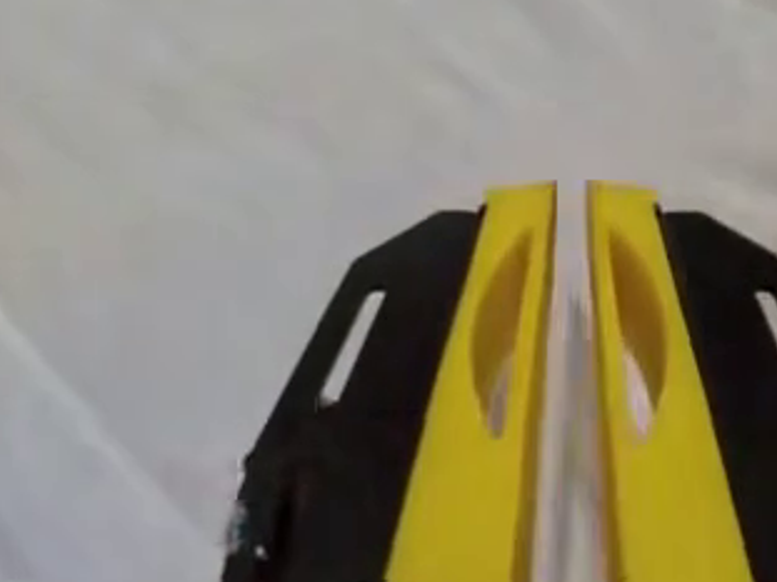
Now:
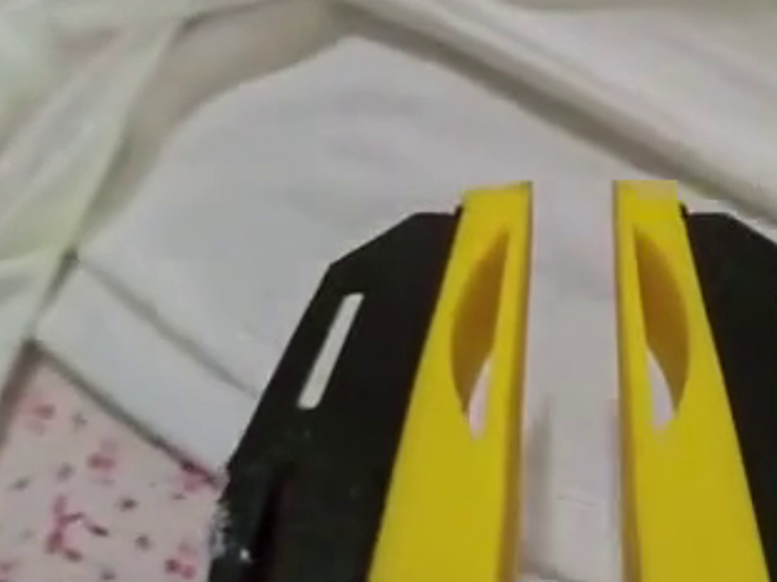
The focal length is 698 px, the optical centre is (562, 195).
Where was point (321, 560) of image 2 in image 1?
on the gripper
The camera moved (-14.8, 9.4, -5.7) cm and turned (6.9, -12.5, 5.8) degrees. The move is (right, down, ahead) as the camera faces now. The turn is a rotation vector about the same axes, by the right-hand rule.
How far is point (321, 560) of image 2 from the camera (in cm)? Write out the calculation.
Match in image 1: it moves with the camera, so can't triangulate
Depth ≈ 6.2 cm
